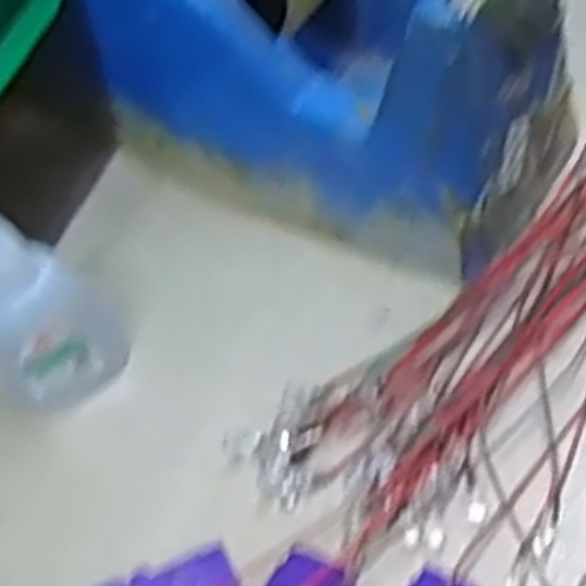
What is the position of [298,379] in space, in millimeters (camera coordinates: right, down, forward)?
(2, 26, 318)

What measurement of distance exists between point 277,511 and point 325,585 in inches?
1.18

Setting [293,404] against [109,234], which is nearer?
[293,404]

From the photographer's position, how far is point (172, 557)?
0.294 metres

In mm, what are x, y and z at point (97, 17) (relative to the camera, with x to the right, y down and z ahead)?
(-55, -79, 331)

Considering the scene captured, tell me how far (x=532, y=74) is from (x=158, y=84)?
0.113 metres

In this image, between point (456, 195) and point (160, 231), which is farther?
point (160, 231)

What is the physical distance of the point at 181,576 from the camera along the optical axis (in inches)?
11.37

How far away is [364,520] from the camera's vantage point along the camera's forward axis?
282 mm

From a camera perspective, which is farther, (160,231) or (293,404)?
(160,231)

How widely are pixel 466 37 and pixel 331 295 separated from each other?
0.097 metres

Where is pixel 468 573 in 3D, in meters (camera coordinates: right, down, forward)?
(0.045, 0.073, 0.274)

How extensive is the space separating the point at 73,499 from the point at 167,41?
0.431 feet

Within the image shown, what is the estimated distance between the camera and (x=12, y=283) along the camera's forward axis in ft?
0.961

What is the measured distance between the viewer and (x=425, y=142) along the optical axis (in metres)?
0.289

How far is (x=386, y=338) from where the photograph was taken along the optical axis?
32.1 centimetres

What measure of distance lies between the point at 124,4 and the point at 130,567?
15.6cm

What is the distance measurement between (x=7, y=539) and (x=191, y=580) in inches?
2.06

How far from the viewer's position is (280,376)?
0.321 metres

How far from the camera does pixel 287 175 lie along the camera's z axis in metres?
0.335

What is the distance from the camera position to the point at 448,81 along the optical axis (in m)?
0.272
